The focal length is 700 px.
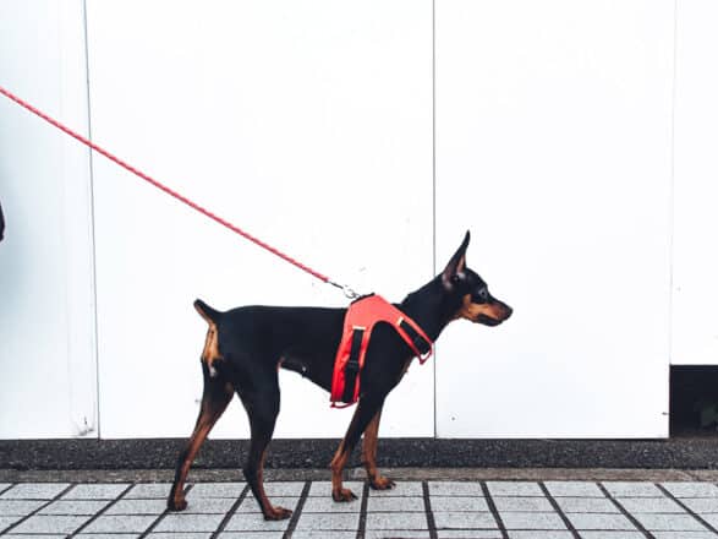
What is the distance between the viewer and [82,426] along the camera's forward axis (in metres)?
3.07

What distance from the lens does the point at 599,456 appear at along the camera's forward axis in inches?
113

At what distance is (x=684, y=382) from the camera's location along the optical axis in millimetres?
3414

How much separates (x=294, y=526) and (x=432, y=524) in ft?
1.45

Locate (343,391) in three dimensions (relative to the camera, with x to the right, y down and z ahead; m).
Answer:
(-0.05, 0.41, 2.37)

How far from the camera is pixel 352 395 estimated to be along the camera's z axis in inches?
93.6

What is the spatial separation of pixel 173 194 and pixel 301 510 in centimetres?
120

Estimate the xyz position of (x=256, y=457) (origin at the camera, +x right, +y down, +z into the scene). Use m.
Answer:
(-0.32, 0.59, 2.21)

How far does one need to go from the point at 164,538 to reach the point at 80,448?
103 cm

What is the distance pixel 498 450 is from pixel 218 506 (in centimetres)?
119

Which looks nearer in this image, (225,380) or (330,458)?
(225,380)

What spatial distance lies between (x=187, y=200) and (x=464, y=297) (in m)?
1.13

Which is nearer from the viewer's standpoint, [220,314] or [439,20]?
[220,314]

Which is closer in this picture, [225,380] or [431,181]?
[225,380]

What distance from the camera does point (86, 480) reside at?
270 centimetres

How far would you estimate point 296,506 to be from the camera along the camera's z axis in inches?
95.3

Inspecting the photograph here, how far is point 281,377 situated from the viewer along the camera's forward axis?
302cm

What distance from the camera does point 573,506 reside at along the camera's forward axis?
240cm

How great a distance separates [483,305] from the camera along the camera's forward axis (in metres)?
2.46

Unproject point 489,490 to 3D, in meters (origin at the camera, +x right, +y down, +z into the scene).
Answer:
(0.48, 0.80, 2.56)

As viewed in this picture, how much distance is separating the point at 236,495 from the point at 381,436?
0.74 meters
